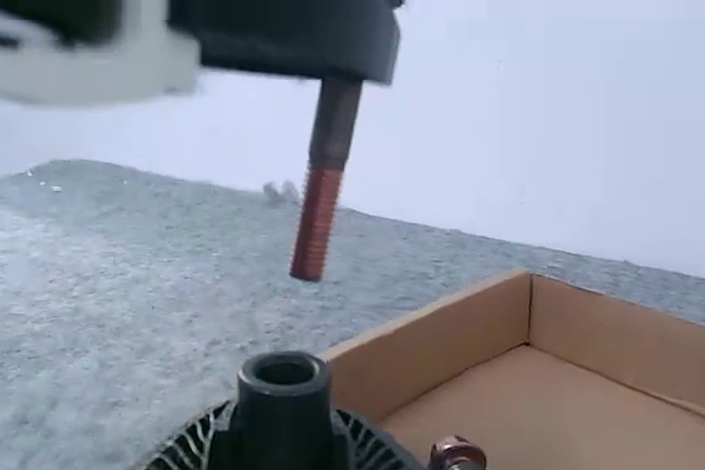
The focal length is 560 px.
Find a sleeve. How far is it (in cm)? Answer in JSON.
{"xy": [283, 436], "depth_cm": 11.0}
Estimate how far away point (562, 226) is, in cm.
45.7
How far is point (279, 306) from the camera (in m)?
0.357
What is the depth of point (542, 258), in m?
0.446
